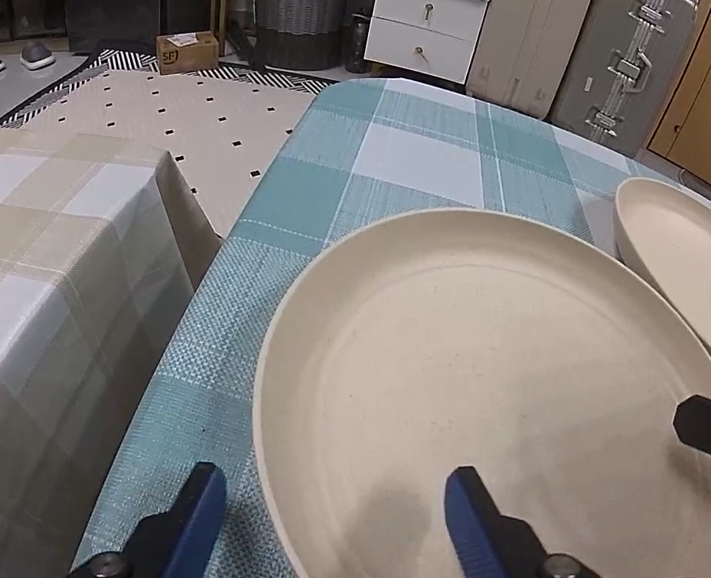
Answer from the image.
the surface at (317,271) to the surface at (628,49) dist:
1.89 m.
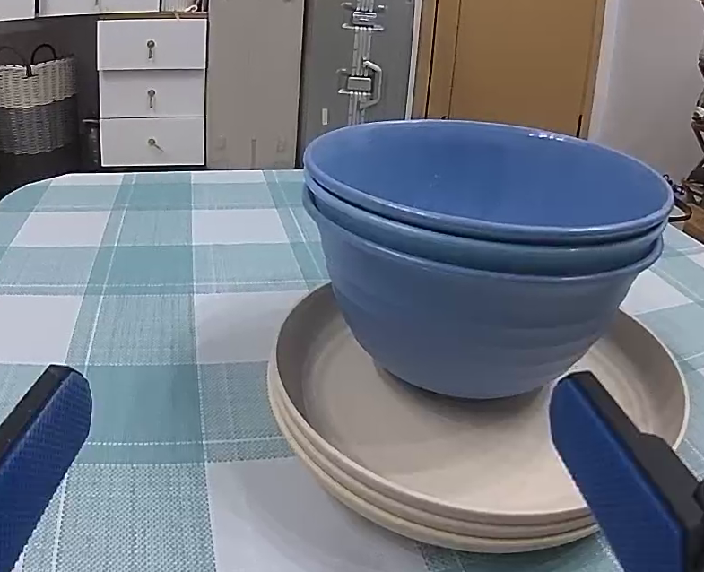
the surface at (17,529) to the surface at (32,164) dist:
2.50 m.
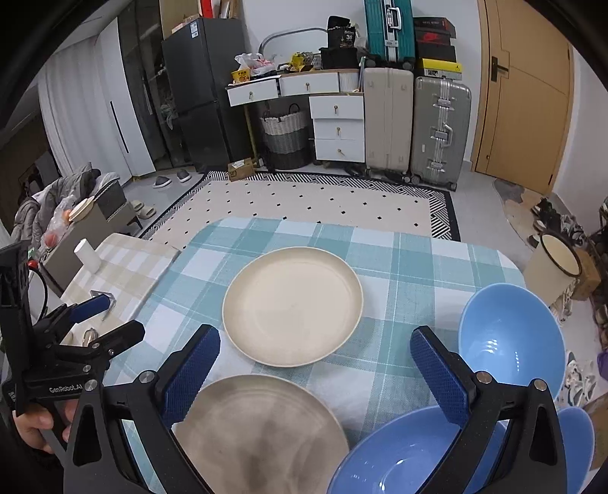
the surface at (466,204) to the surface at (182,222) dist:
2.17 m.
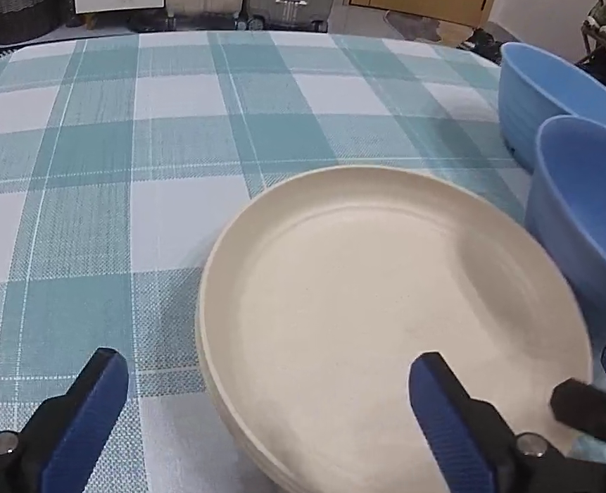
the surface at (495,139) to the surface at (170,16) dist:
1.83 m.
